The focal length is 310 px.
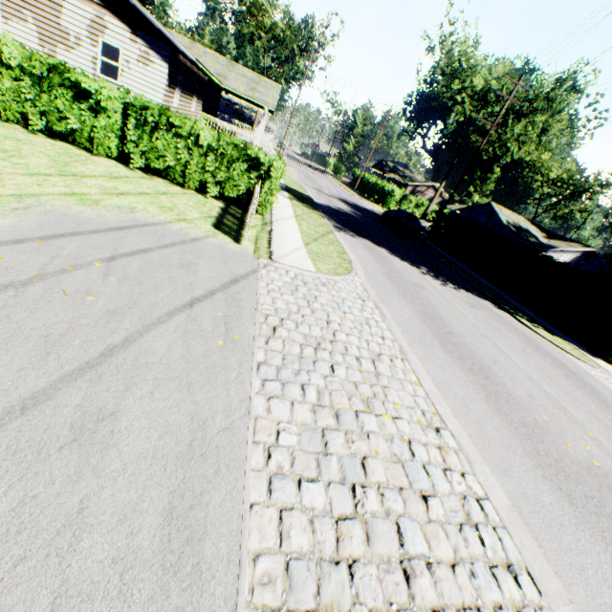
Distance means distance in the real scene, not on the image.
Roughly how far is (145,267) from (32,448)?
369cm

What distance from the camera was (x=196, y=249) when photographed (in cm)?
720

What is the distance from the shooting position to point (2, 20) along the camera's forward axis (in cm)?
1398

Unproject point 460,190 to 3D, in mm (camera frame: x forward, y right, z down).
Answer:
(79188, 39965, -29819)

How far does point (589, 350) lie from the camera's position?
14.8 m

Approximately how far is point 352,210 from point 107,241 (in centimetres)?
2231

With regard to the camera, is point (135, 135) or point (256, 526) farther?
point (135, 135)

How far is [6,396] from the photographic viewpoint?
283 cm

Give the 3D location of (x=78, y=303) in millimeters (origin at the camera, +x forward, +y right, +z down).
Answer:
(4199, -3117, -33)

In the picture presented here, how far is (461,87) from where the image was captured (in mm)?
45406

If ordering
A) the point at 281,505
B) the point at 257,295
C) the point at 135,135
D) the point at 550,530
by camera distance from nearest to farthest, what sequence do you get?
the point at 281,505
the point at 550,530
the point at 257,295
the point at 135,135

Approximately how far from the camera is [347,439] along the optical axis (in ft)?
12.9

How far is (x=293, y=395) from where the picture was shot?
426cm

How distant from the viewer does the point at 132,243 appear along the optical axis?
6.23 meters

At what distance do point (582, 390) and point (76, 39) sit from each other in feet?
82.6

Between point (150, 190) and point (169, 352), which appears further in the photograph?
point (150, 190)

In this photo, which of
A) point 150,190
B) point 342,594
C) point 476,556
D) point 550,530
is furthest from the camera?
point 150,190

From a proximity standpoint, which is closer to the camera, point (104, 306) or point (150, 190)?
point (104, 306)

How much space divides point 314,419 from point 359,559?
154cm

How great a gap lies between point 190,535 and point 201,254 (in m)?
5.66

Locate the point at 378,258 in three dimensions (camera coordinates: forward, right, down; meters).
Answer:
(13.95, 3.29, -2.16)

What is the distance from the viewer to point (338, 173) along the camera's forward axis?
222 feet

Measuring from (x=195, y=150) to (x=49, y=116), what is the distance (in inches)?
174
